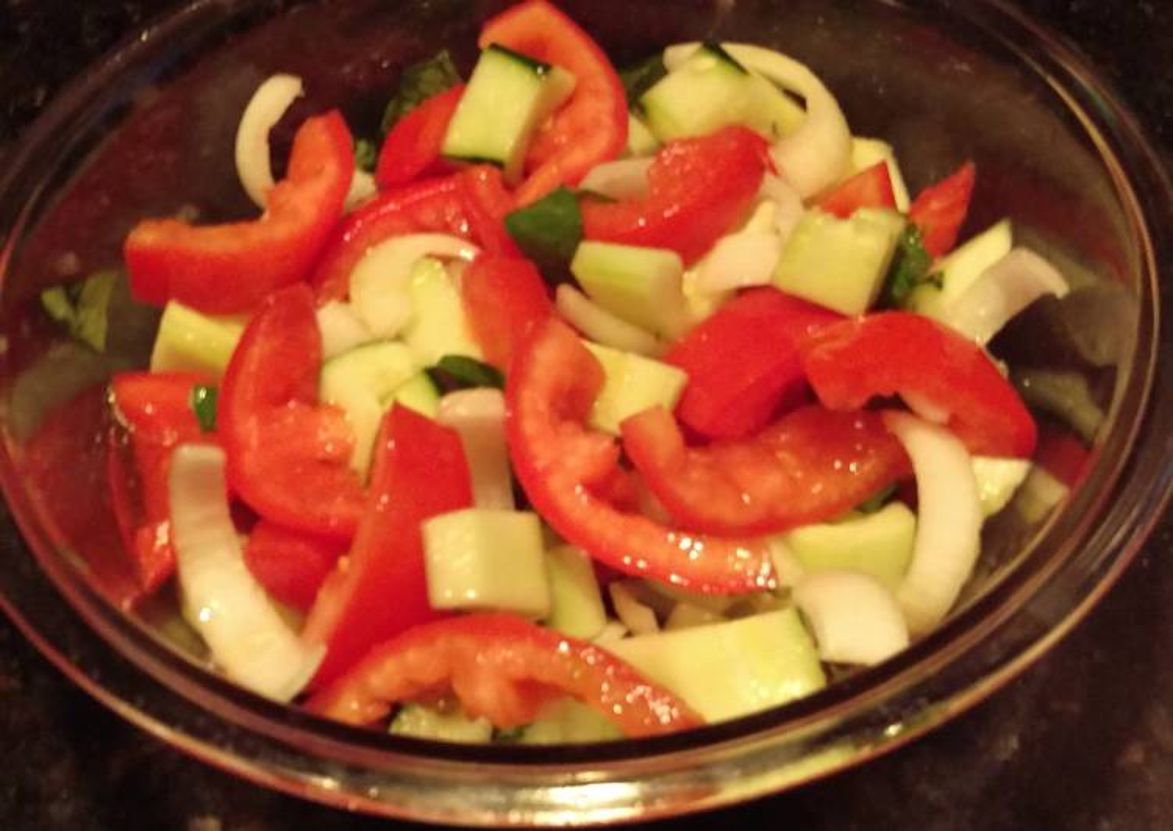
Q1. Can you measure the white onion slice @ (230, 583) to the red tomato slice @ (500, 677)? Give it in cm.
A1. 6.2

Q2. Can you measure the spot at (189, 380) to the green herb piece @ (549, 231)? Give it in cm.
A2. 8.2

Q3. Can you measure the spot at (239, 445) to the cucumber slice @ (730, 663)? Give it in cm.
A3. 10.7

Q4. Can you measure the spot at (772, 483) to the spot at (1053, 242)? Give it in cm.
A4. 9.0

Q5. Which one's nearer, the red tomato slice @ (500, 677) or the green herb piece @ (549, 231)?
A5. red tomato slice

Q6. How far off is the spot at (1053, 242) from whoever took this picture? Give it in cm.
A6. 47.6

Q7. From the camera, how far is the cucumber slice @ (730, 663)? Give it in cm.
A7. 40.7

